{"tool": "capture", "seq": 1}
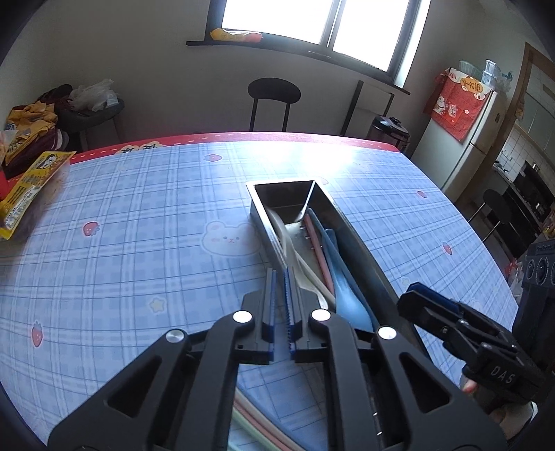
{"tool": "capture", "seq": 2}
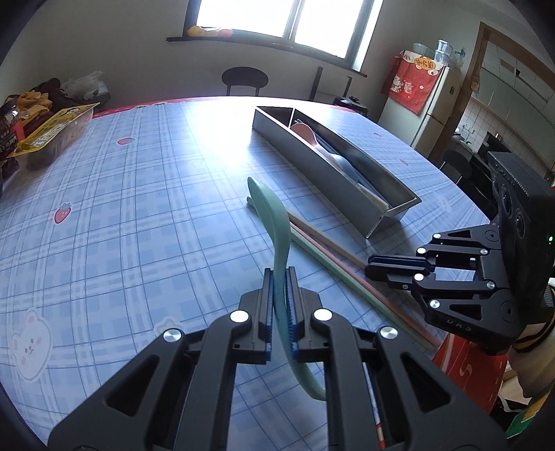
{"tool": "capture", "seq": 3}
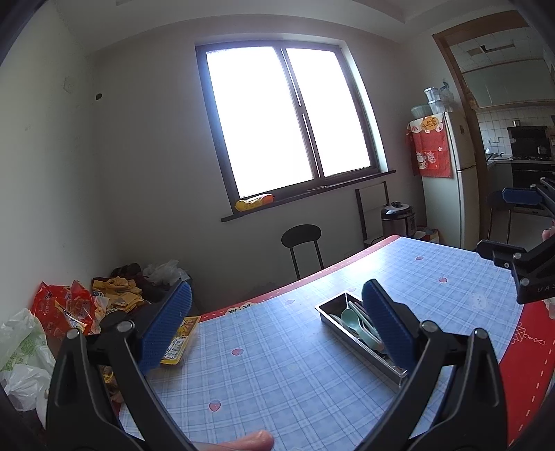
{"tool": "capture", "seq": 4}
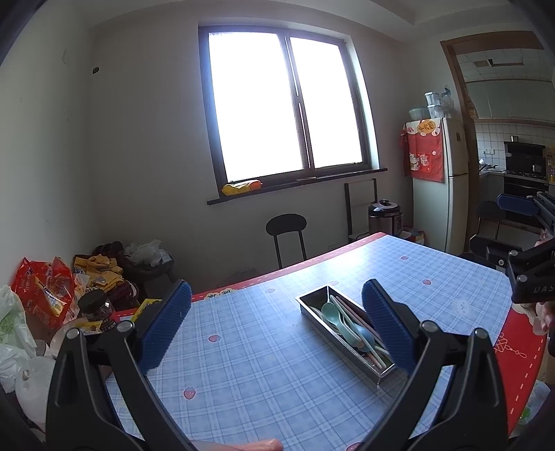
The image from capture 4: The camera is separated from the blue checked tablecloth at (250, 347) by 390 millimeters.
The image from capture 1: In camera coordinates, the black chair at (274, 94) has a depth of 858 millimeters.
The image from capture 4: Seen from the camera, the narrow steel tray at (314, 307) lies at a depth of 460 millimeters.
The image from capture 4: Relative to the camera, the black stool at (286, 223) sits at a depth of 1283 millimeters.
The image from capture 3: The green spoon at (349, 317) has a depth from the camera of 425 millimeters.
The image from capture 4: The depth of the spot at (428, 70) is 1593 millimeters.
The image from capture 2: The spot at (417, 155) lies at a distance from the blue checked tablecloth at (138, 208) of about 671 millimeters.
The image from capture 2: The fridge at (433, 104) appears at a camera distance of 1189 millimeters.
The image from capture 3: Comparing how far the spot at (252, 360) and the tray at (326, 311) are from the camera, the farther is the tray at (326, 311).
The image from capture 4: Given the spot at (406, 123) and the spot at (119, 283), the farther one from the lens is the spot at (406, 123).
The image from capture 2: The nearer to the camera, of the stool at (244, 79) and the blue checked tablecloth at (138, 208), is the blue checked tablecloth.
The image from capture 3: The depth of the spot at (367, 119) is 1725 millimeters.
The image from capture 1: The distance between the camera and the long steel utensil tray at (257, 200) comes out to 224 millimeters.
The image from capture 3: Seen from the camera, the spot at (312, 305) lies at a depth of 549 millimeters.
